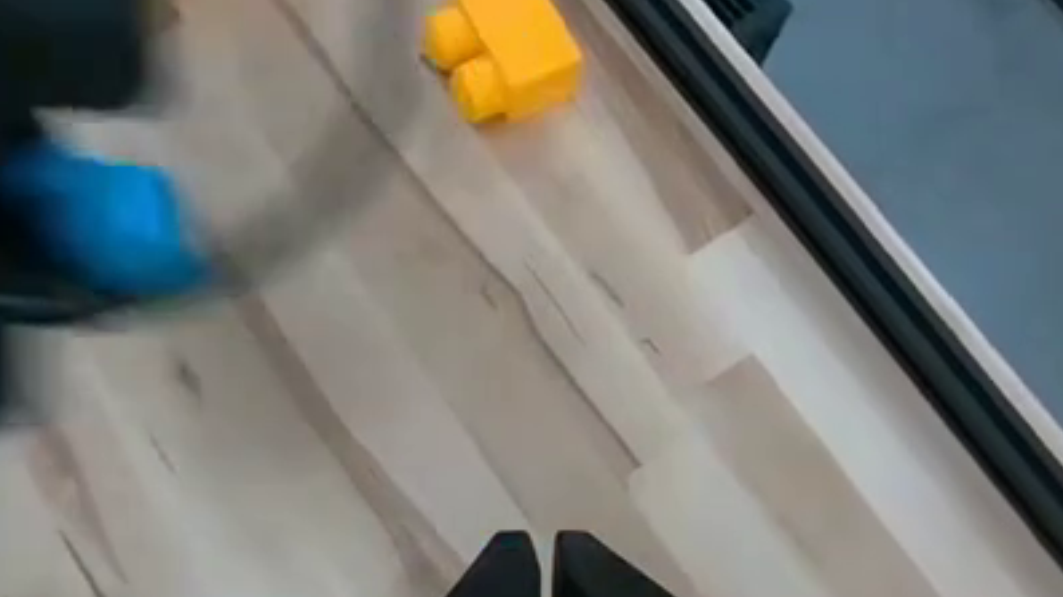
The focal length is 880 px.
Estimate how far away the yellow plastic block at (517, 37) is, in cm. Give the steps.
Physical span ≈ 5.7 cm
Endpoints: (452, 76), (558, 14)
Span in the image = sqrt((558 - 452)^2 + (76 - 14)^2) = 123 px
Depth = focal length * physical span / span in the image = 880 * 5.7 / 123 = 40.8 cm
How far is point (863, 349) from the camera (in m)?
0.405
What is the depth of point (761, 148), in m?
0.412
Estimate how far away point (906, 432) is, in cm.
39.6
